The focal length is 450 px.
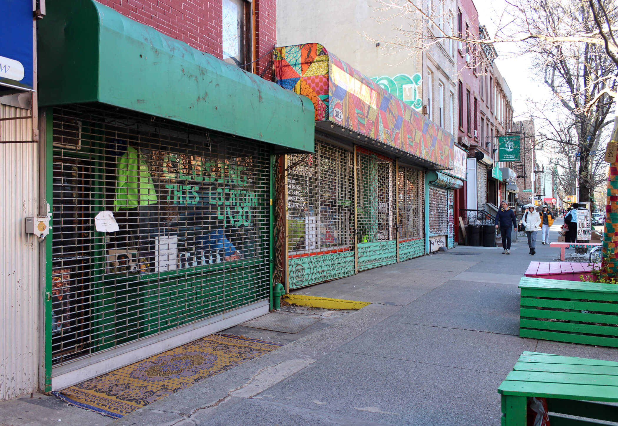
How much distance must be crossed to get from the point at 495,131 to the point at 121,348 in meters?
30.5

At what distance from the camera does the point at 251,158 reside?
6.43m

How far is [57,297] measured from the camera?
4008 mm

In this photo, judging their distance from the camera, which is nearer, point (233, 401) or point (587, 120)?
point (233, 401)

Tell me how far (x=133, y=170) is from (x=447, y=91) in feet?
53.8

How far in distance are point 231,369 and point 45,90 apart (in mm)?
2919

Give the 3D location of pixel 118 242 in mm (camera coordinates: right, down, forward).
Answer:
(-1844, 286, 4383)

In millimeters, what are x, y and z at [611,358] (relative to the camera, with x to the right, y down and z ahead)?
(3110, 1495, 4668)

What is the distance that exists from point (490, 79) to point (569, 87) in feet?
46.0

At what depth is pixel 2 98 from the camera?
344 centimetres

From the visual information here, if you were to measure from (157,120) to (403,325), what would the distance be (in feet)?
12.9

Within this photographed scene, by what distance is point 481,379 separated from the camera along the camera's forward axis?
4074mm

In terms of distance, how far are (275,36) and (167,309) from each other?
202 inches

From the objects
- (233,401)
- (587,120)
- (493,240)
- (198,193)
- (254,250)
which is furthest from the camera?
(493,240)

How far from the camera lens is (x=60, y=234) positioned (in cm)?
393

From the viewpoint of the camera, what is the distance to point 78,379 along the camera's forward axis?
3926 mm

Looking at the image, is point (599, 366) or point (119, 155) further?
point (119, 155)

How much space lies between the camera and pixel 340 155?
9.62 meters

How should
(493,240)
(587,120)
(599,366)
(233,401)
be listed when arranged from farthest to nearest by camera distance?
(493,240), (587,120), (233,401), (599,366)

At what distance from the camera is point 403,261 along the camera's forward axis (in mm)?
12969

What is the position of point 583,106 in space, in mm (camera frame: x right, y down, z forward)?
(7203, -2797, 11891)

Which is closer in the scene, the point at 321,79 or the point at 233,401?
the point at 233,401

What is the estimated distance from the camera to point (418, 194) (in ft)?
48.6
